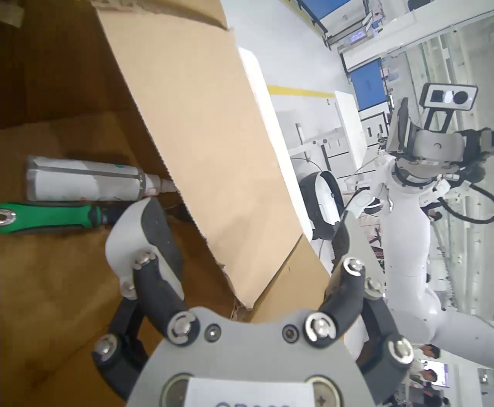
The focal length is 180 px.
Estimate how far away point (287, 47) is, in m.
2.540
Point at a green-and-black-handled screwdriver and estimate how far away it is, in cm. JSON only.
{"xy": [50, 217], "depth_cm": 15.2}
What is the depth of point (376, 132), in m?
2.374
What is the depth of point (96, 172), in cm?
16.9
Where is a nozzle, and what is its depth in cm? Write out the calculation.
Pixel: (83, 182)
Edge pixels: (99, 202), (102, 162)
Size in pixels = sqrt((102 - 99)^2 + (202 - 162)^2) = 40 px
True size: about 3.9 cm
Depth = focal length * true size / size in pixels = 180 * 3.9 / 40 = 17.6 cm
